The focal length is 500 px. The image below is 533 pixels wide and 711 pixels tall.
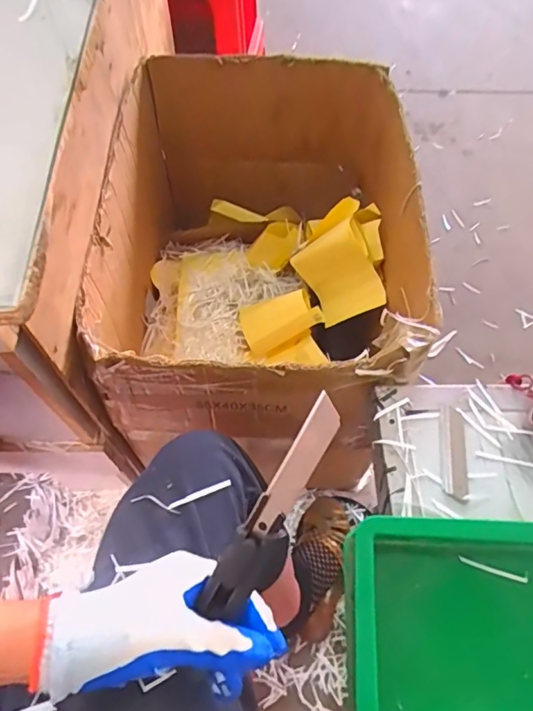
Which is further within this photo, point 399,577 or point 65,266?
point 65,266

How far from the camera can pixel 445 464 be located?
1.739ft

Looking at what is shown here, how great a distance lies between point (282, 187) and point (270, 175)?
1.37 inches

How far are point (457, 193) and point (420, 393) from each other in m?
1.11

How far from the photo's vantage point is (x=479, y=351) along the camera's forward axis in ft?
3.96

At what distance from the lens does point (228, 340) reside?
85.2 cm

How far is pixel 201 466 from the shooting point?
1.524ft

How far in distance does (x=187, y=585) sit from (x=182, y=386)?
28.6cm

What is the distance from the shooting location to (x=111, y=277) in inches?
26.21

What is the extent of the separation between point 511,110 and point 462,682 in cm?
173.4

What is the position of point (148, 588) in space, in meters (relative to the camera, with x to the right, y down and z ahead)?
(-0.074, 0.147, 0.314)

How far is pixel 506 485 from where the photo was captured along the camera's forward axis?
52.3 centimetres

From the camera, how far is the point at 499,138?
156.9cm

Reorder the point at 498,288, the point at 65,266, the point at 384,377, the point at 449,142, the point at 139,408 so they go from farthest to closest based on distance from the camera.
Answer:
the point at 449,142 → the point at 498,288 → the point at 139,408 → the point at 384,377 → the point at 65,266

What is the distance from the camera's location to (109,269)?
65.9 centimetres

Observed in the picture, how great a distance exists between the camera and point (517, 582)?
18.30 inches

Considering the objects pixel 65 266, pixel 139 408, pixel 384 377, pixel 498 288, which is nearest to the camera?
pixel 65 266

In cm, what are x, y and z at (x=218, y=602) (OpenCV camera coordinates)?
(-3.1, 15.6, 31.5)

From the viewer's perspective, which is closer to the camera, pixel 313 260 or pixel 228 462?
pixel 228 462

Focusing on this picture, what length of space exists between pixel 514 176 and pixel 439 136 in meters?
0.26

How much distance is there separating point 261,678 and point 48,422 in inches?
23.29

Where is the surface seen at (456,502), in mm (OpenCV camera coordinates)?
(195, 151, 511)

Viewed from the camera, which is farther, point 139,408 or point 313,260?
point 313,260
